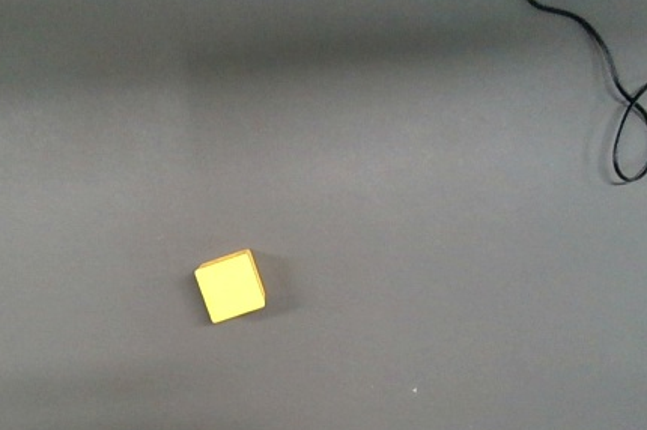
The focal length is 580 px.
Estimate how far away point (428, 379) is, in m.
0.569
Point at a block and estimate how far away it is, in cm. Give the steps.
Pixel: (229, 280)
Edge pixels: (221, 257), (240, 315)
Apparent span = √((240 − 221)² + (315 − 257)²) = 61 px
Actual span ≈ 5.4 cm
Depth = focal length × actual span / apparent span = 580 × 5.4 / 61 = 51.3 cm
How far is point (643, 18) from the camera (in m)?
0.522
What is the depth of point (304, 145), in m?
0.544
